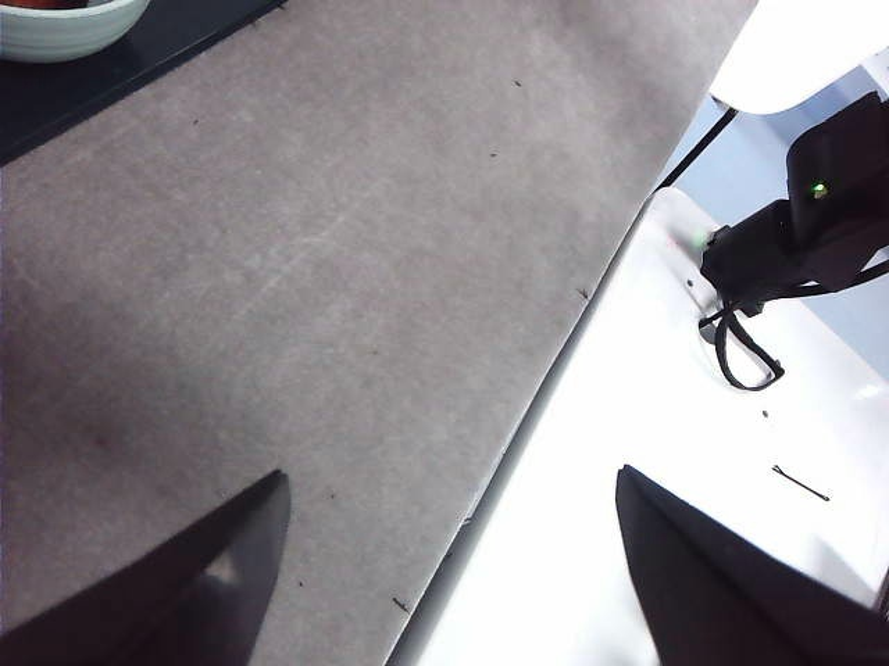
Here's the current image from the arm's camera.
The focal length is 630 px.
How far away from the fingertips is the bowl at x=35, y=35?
About 0.244 meters.
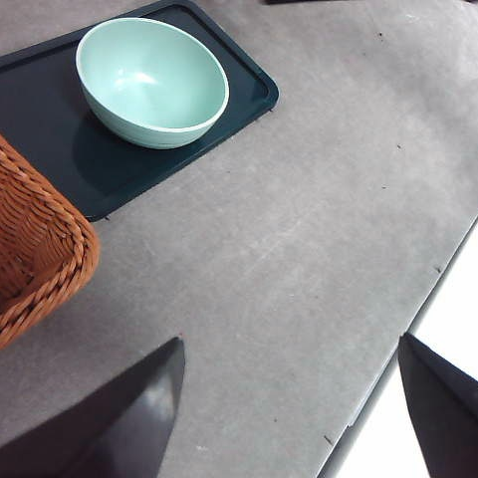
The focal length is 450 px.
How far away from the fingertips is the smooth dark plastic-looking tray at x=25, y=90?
About 0.378 meters.
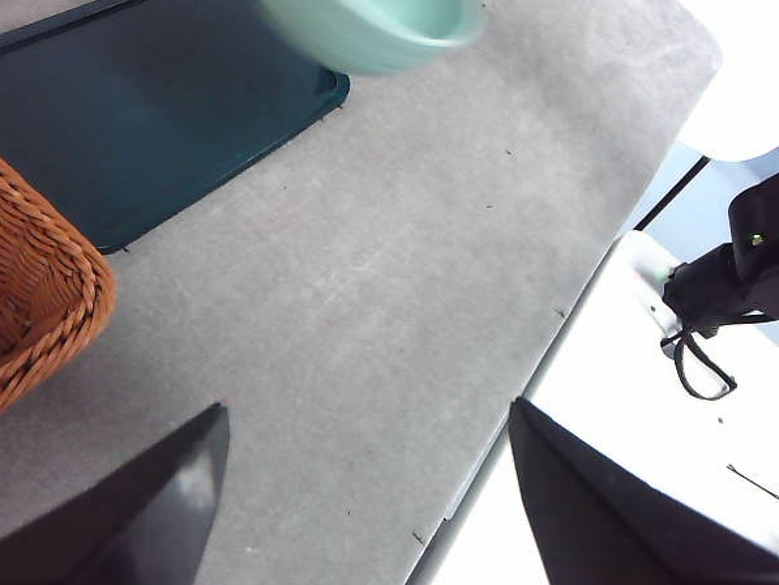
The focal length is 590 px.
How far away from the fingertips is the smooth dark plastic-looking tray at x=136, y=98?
About 0.362 meters.
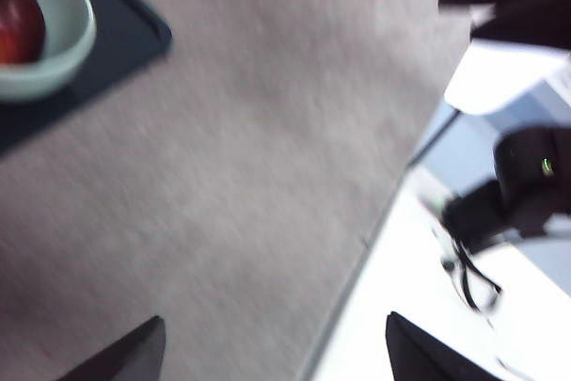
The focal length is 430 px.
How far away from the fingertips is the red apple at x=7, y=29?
About 0.281 meters.
